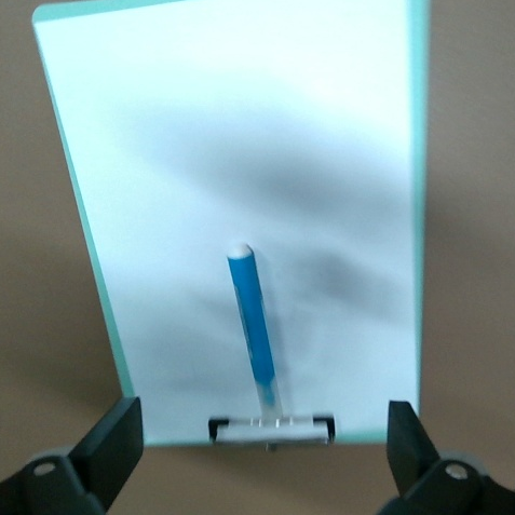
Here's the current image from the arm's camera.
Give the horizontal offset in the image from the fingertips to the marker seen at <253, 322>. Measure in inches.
Left 0.7 in.
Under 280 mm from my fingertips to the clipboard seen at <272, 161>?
Yes.
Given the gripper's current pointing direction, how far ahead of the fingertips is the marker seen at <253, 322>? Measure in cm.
Around 11.5 cm.
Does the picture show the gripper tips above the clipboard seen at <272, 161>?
No.
